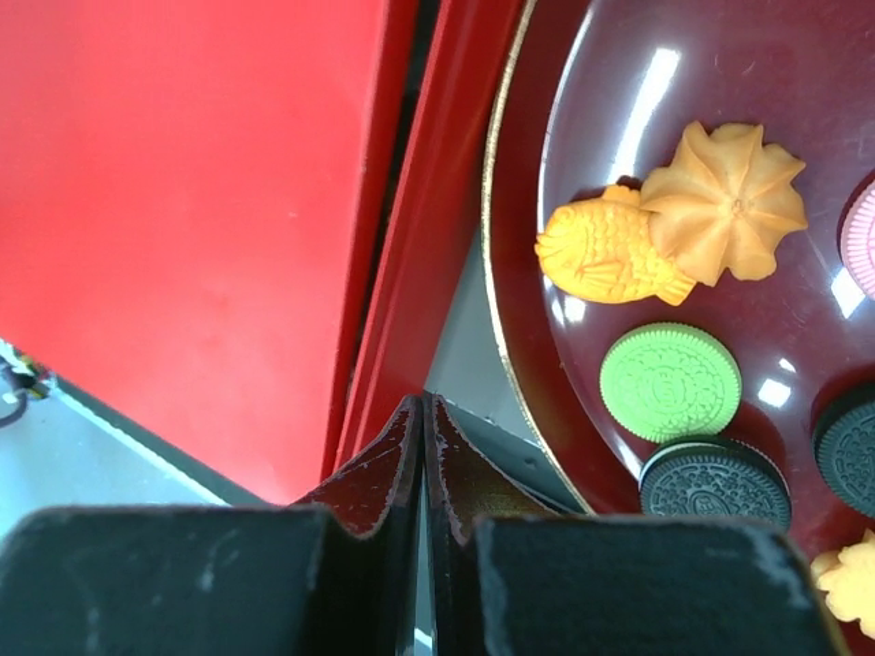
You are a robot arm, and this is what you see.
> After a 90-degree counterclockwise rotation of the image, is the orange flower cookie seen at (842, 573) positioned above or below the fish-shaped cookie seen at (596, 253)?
Above.
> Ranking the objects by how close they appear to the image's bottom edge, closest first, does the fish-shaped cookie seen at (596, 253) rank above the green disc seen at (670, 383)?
No.
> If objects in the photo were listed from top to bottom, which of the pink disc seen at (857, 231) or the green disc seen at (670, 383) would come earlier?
The pink disc.
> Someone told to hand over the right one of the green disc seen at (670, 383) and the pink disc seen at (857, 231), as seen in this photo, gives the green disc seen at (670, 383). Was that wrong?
Yes.
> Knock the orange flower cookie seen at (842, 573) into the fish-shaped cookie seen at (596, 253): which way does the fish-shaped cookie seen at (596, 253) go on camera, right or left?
Left.
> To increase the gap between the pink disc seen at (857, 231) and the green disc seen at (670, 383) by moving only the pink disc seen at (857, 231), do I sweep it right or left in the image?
Right.
